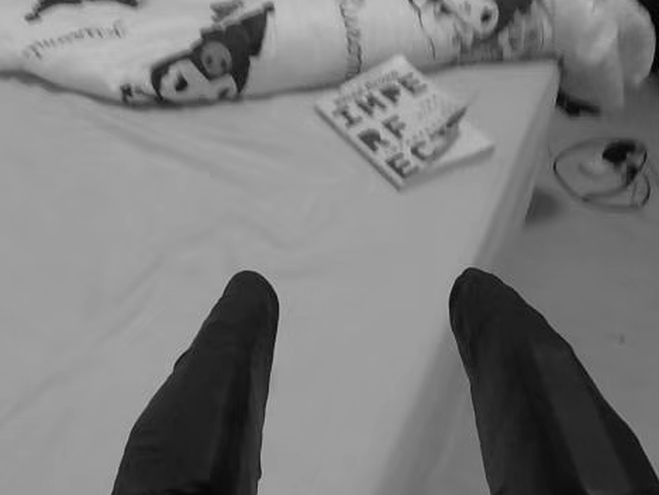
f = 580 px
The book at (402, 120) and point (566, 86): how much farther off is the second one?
277 mm
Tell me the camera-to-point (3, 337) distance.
477 mm
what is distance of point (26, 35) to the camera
774 mm
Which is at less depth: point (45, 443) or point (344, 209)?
point (45, 443)
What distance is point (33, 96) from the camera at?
748 mm
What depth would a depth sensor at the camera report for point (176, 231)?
580 mm
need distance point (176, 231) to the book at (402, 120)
312 mm
